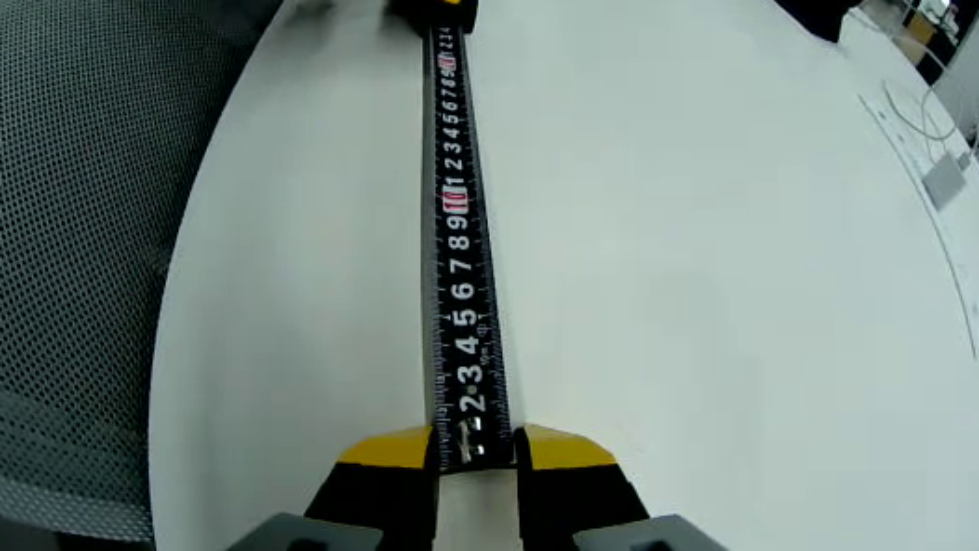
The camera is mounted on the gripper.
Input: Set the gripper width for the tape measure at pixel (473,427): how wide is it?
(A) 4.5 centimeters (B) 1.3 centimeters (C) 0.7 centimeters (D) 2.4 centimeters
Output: D
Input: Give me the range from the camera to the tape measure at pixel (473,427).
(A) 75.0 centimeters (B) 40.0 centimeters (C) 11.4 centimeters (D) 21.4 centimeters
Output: C
